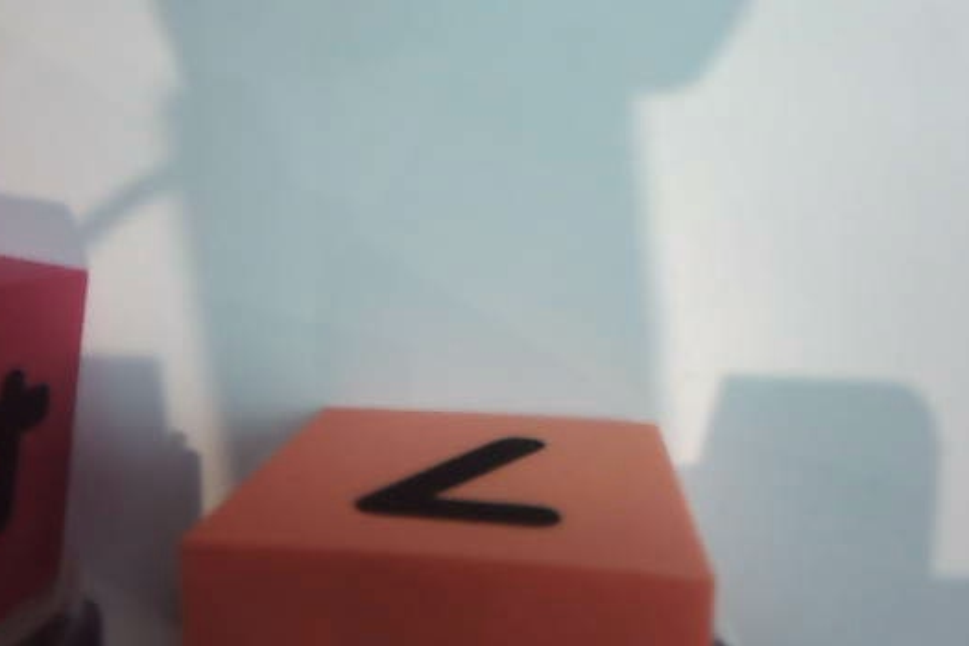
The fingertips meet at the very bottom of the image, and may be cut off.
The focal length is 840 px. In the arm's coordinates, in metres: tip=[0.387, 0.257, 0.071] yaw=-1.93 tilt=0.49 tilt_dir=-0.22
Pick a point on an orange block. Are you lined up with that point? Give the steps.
Orange block: pixel (449, 573)
Going straight down, the gripper lands at: (380, 617)
Error right in the picture ≈ 0.010 m
Error up in the picture ≈ 0.014 m
Picture right, in the arm's axes = (cos(yaw), sin(yaw)) = (cos(-1.93), sin(-1.93)) = (-0.352, -0.936)
Picture up, in the arm's axes = (-sin(yaw), cos(yaw)) = (0.936, -0.352)
Move = error right × picture right + error up × picture up = 0.010 × (-0.352, -0.936) + 0.014 × (0.936, -0.352) = (0.010, -0.014) m
Target = tip + move = (0.387, 0.257) + (0.010, -0.014) = (0.397, 0.243) m
Distance to move = √(0.010² + (-0.014)²) = 0.017 m
Lined up (within 0.02 m)? 0.017 < 0.02, so yes
